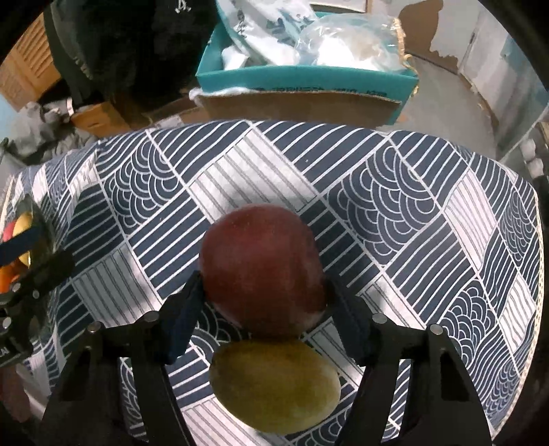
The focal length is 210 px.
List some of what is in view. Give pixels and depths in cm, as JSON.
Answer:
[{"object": "teal box", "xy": [305, 81], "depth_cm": 24.9}, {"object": "big dark red fruit", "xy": [262, 268], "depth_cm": 8.8}]

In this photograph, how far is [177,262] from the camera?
0.15 metres

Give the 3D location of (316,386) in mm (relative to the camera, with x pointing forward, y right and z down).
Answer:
(76, 24, 78)

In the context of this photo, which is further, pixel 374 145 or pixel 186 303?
pixel 374 145

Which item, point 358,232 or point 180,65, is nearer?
point 358,232

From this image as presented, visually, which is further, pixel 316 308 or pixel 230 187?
pixel 230 187

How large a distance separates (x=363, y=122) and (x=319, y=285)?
0.34 meters

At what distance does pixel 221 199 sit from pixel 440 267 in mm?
186

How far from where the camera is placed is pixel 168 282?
5.78 inches

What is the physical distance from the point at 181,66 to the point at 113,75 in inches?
7.14

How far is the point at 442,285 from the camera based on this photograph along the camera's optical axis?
123 millimetres

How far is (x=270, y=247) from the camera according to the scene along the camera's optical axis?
0.292 feet

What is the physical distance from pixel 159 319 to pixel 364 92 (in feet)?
1.17

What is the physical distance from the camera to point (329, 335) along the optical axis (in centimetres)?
13.0

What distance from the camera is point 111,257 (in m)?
0.15

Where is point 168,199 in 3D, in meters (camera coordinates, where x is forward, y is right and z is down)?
(0.162, -0.080, -0.019)

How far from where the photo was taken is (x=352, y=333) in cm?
7.2

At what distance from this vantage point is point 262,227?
0.09 meters
